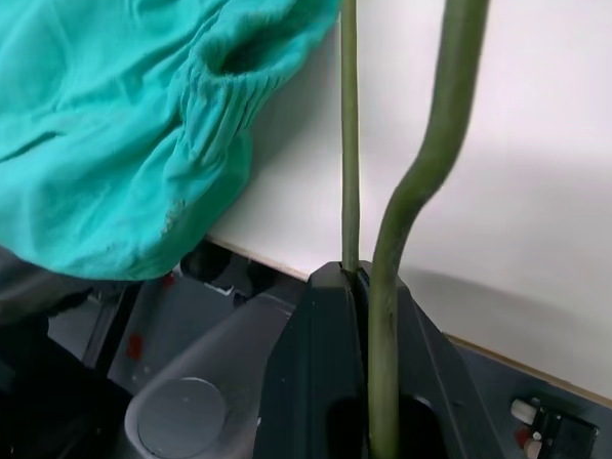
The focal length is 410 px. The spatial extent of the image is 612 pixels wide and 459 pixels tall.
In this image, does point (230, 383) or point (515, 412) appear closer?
point (230, 383)

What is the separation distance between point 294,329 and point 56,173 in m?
0.134

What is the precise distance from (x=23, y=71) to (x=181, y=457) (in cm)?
22.0

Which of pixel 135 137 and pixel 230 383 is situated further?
pixel 230 383

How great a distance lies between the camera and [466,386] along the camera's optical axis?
61 mm

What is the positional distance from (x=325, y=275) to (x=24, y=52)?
0.175 m

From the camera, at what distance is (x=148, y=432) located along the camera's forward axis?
24.8 cm

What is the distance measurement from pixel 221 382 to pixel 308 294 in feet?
0.775

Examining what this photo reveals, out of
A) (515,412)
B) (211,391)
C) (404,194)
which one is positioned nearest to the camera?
(404,194)

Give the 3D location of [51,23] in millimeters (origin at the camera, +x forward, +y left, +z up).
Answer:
(170, 107, 87)

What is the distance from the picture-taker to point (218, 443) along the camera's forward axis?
25.1 cm

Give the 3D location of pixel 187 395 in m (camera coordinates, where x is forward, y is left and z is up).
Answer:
(0.269, 0.080, -0.112)

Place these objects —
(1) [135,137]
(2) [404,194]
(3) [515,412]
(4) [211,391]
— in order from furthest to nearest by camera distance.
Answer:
(3) [515,412] → (4) [211,391] → (1) [135,137] → (2) [404,194]

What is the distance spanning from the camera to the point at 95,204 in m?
0.156

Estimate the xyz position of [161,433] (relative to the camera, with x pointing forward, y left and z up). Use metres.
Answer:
(0.248, 0.090, -0.127)

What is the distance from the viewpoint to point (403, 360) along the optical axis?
2.43 inches

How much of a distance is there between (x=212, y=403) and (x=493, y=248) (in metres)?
0.219

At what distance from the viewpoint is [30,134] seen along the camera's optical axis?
0.171m

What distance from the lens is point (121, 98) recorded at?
0.161 m

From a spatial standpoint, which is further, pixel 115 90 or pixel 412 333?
pixel 115 90

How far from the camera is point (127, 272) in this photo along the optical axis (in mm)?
149

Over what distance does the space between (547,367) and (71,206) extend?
0.175 m

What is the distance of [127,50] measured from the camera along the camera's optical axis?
163mm
